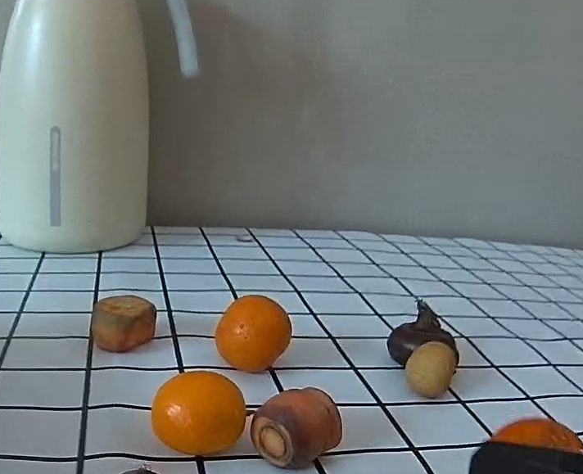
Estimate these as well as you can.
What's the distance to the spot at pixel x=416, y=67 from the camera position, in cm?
Around 63.4cm
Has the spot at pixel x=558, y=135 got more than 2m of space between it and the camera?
No
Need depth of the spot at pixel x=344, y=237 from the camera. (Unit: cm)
Around 60.7cm
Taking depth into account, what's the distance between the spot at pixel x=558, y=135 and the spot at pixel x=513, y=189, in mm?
Around 96mm
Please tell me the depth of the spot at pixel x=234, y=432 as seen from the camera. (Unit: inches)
Around 8.6in
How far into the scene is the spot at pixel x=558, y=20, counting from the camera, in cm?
Around 66.7cm
